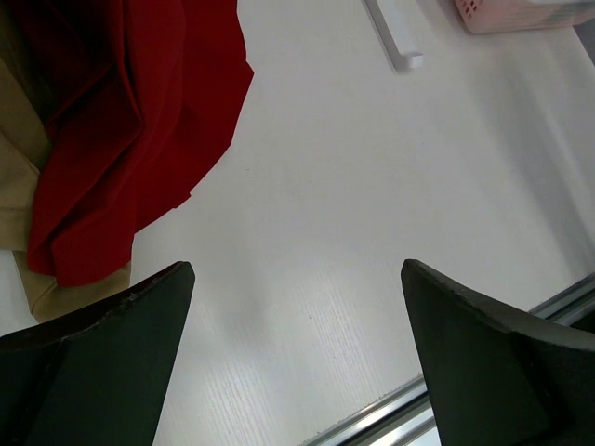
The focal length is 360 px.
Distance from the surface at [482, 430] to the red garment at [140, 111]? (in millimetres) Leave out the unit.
205
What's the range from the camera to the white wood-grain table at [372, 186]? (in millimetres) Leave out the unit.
420
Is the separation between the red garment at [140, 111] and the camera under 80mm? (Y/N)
N
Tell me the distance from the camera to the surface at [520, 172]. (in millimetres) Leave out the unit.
503
